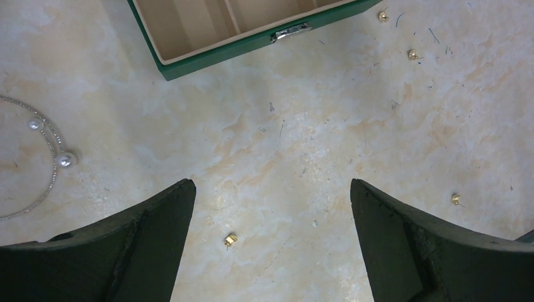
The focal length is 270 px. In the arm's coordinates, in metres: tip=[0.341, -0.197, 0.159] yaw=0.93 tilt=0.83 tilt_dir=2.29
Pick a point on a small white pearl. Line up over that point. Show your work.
Small white pearl: at (65, 160)
Going straight down, the gripper lands at: (240, 160)
Error right in the image ≈ -0.158 m
Error up in the image ≈ 0.004 m
Image right, in the arm's axes = (cos(yaw), sin(yaw)) = (cos(0.93), sin(0.93)) = (0.598, 0.802)
Image up, in the arm's axes = (-sin(yaw), cos(yaw)) = (-0.802, 0.598)
Move = error right * image right + error up * image up = -0.158 * (0.598, 0.802) + 0.004 * (-0.802, 0.598) = (-0.098, -0.124) m
Goal = tip + move = (0.341, -0.197) + (-0.098, -0.124) = (0.243, -0.321) m
Length of the move = sqrt((-0.098)^2 + (-0.124)^2) = 0.158 m
Lined up before the move (within 0.02 m)? 0.158 >= 0.02, so no
